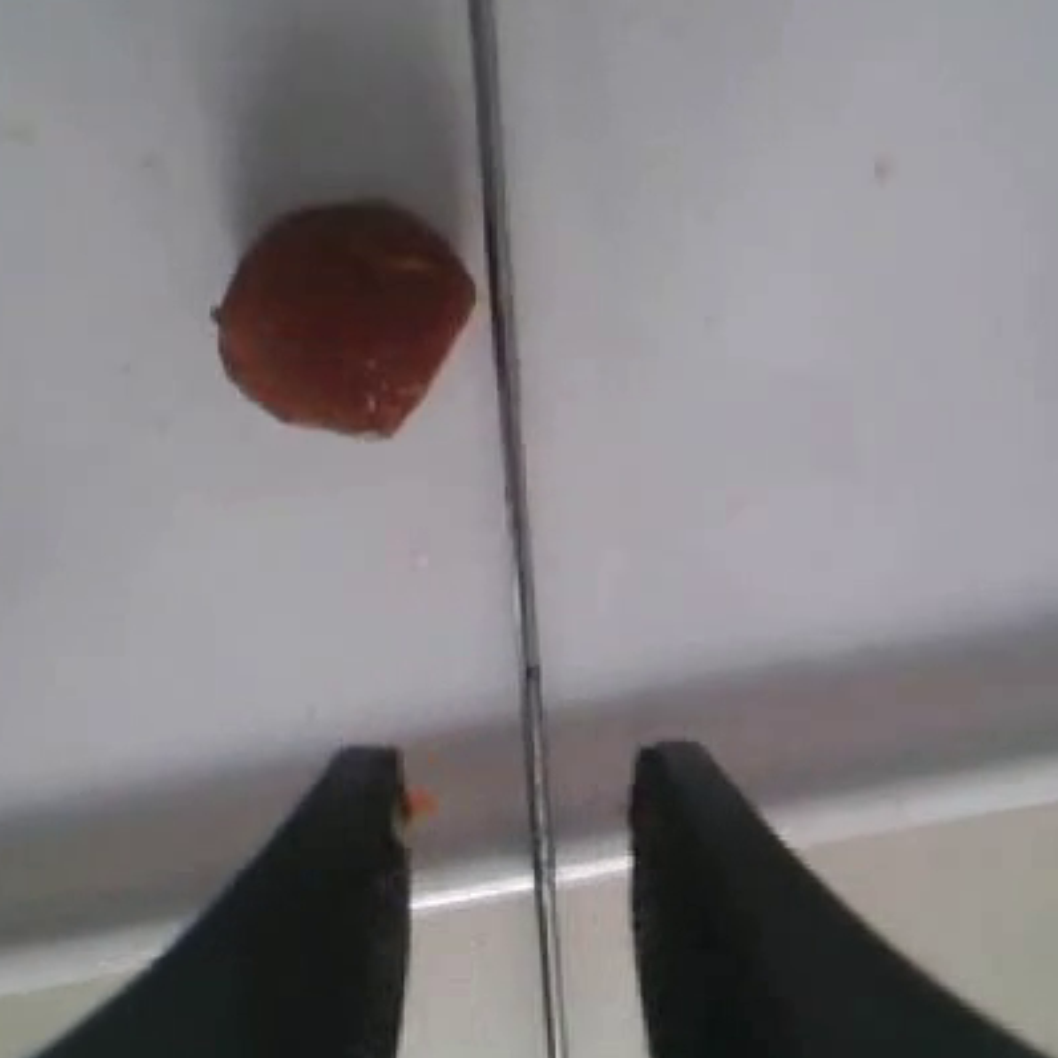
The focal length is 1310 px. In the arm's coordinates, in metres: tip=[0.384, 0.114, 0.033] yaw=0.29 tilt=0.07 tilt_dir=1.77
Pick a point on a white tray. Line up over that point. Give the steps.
White tray: pixel (899, 182)
Where the gripper would land: (515, 656)
Error right in the image ≈ 0.041 m
Error up in the image ≈ 0.058 m
Image right, in the arm's axes = (cos(yaw), sin(yaw)) = (cos(0.29), sin(0.29)) = (0.958, 0.286)
Image up, in the arm's axes = (-sin(yaw), cos(yaw)) = (-0.286, 0.958)
Move = error right · image right + error up · image up = 0.041 · (0.958, 0.286) + 0.058 · (-0.286, 0.958) = (0.023, 0.067) m
Target = tip + move = (0.384, 0.114) + (0.023, 0.067) = (0.407, 0.181) m
Distance to move = √(0.023² + 0.067²) = 0.071 m
Lined up before the move (within 0.02 m)? 0.071 ≥ 0.02, so no
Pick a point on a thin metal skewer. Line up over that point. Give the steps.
Thin metal skewer: pixel (556, 987)
Where the gripper would land: (515, 656)
Error right in the image ≈ 0.006 m
Error up in the image ≈ -0.045 m
Image right, in the arm's axes = (cos(yaw), sin(yaw)) = (cos(0.29), sin(0.29)) = (0.958, 0.286)
Image up, in the arm's axes = (-sin(yaw), cos(yaw)) = (-0.286, 0.958)
Move = error right · image right + error up · image up = 0.006 · (0.958, 0.286) + (-0.045) · (-0.286, 0.958) = (0.019, -0.041) m
Target = tip + move = (0.384, 0.114) + (0.019, -0.041) = (0.403, 0.073) m
Distance to move = √(0.019² + (-0.041)²) = 0.045 m
Lined up before the move (within 0.02 m)? 0.045 ≥ 0.02, so no
